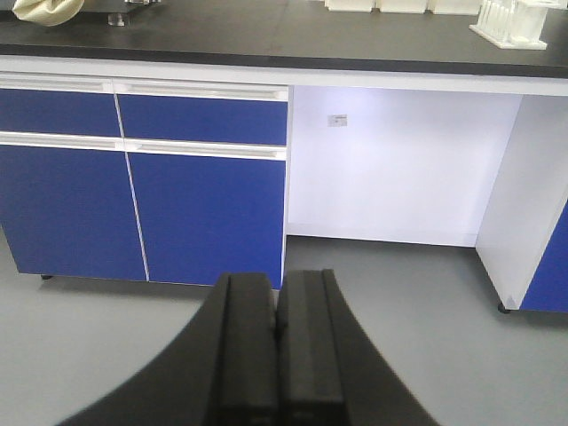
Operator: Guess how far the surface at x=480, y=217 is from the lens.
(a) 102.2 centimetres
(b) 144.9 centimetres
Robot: (b) 144.9 centimetres
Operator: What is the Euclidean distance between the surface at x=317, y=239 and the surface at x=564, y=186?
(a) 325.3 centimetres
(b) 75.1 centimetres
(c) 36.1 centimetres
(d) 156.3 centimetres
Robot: (b) 75.1 centimetres
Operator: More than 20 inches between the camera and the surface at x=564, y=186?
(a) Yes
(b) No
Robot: (a) Yes
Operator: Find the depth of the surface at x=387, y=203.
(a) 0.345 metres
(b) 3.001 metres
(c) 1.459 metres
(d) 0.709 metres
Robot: (c) 1.459 metres
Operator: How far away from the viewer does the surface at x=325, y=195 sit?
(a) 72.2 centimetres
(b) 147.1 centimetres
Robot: (b) 147.1 centimetres
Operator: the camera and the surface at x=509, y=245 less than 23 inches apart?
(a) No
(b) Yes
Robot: (a) No
